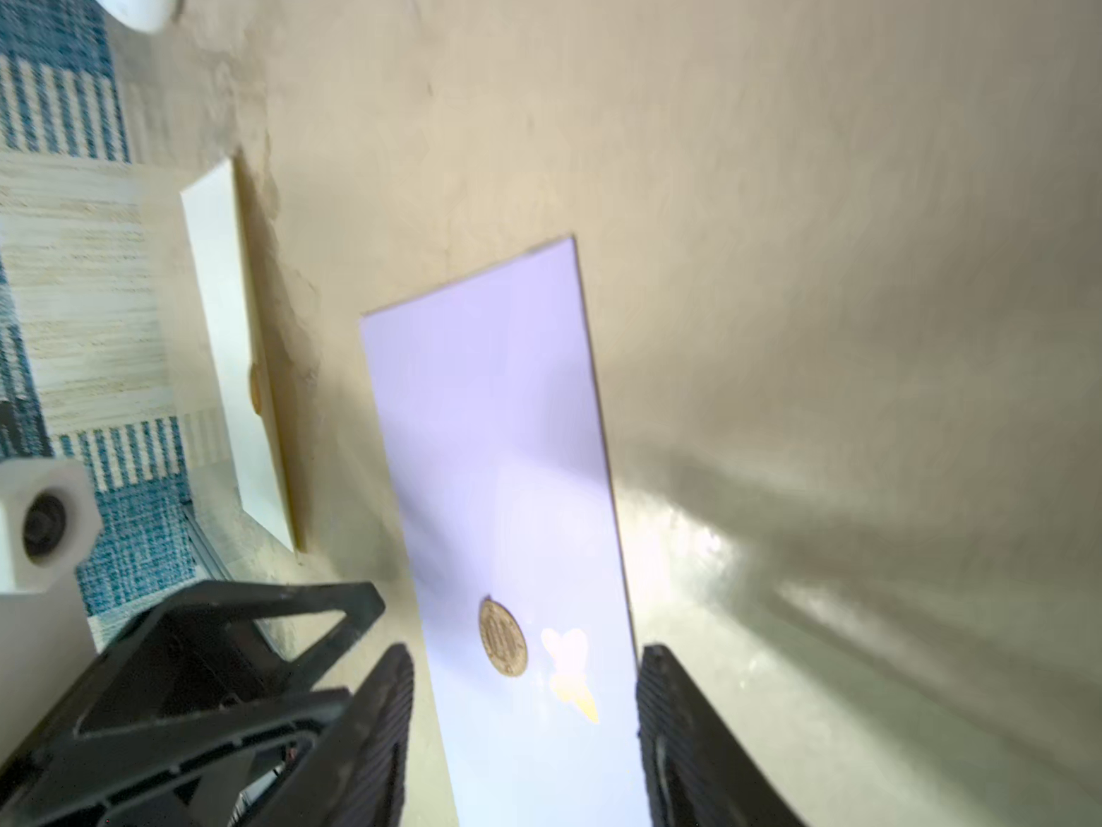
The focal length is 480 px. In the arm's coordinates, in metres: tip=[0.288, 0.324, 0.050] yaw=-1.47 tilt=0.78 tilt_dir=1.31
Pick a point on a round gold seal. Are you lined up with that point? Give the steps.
Round gold seal: pixel (503, 640)
Going straight down, the gripper lands at: (628, 600)
Error right in the image ≈ -0.048 m
Error up in the image ≈ -0.036 m
Image right, in the arm's axes = (cos(yaw), sin(yaw)) = (cos(-1.47), sin(-1.47)) = (0.101, -0.995)
Image up, in the arm's axes = (-sin(yaw), cos(yaw)) = (0.995, 0.101)
Move = error right × image right + error up × image up = -0.048 × (0.101, -0.995) + (-0.036) × (0.995, 0.101) = (-0.041, 0.044) m
Target = tip + move = (0.288, 0.324) + (-0.041, 0.044) = (0.247, 0.368) m
Distance to move = √((-0.041)² + 0.044²) = 0.060 m
Lined up (within 0.02 m)? 0.060 ≥ 0.02, so no
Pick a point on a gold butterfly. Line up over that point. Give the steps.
Gold butterfly: pixel (565, 646)
Going straight down, the gripper lands at: (628, 600)
Error right in the image ≈ -0.021 m
Error up in the image ≈ -0.024 m
Image right, in the arm's axes = (cos(yaw), sin(yaw)) = (cos(-1.47), sin(-1.47)) = (0.101, -0.995)
Image up, in the arm's axes = (-sin(yaw), cos(yaw)) = (0.995, 0.101)
Move = error right × image right + error up × image up = -0.021 × (0.101, -0.995) + (-0.024) × (0.995, 0.101) = (-0.026, 0.018) m
Target = tip + move = (0.288, 0.324) + (-0.026, 0.018) = (0.262, 0.342) m
Distance to move = √((-0.026)² + 0.018²) = 0.032 m
Lined up before moving (within 0.02 m)? 0.032 ≥ 0.02, so no
